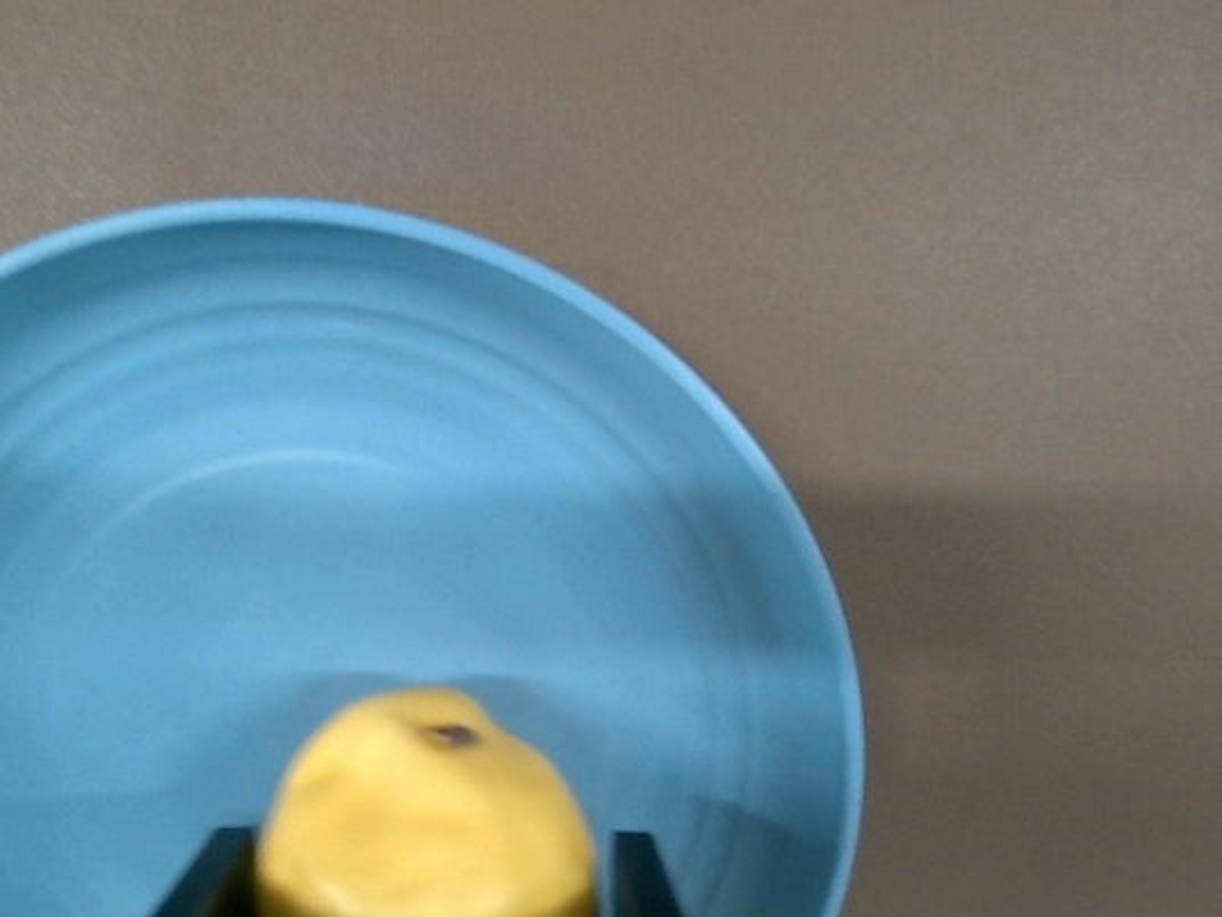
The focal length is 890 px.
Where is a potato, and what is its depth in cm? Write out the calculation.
Pixel: (425, 879)
Opposite edges: (254, 891), (596, 891)
Apparent span = 596 - 254 = 342 px
Actual span: about 5.5 cm
Distance from the camera = focal length * actual span / apparent span = 890 * 5.5 / 342 = 14.3 cm
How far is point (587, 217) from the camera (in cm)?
15.6
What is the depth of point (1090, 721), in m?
0.174
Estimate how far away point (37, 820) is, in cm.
17.4
